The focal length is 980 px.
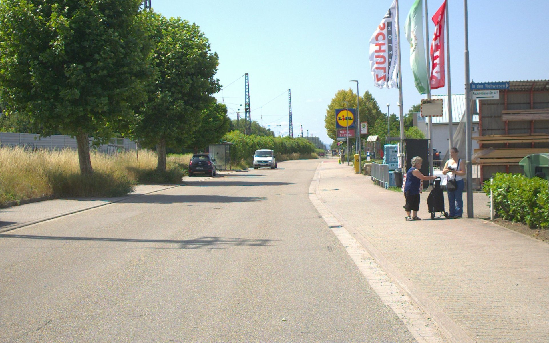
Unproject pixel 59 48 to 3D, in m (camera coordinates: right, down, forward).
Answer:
(-7.88, -4.39, 36.14)

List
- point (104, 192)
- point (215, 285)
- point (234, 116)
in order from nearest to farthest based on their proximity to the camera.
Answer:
point (215, 285) → point (104, 192) → point (234, 116)

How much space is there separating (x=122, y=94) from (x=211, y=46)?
1827 centimetres

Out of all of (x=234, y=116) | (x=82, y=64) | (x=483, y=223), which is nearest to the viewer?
(x=483, y=223)

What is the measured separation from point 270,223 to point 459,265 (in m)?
9.57

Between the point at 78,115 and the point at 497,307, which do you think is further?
the point at 78,115

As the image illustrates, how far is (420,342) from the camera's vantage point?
8.07 m

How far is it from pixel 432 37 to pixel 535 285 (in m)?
27.7

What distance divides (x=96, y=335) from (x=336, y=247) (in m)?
8.78

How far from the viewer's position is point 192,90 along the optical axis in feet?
176

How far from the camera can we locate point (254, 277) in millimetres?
12517

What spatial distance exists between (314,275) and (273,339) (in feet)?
14.7

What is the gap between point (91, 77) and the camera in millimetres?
34825

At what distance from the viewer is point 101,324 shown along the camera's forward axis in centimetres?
904

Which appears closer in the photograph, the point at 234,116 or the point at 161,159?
the point at 161,159

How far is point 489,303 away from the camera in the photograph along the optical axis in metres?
9.79

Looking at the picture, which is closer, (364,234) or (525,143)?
(364,234)

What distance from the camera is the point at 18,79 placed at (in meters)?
36.9

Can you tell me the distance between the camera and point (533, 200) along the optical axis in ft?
59.7

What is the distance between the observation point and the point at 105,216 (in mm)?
25147

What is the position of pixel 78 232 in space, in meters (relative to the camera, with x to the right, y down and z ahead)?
(-3.99, 1.31, 20.10)

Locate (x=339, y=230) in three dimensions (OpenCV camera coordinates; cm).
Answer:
(139, 130, 2045)

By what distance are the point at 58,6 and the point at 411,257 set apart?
24274 mm
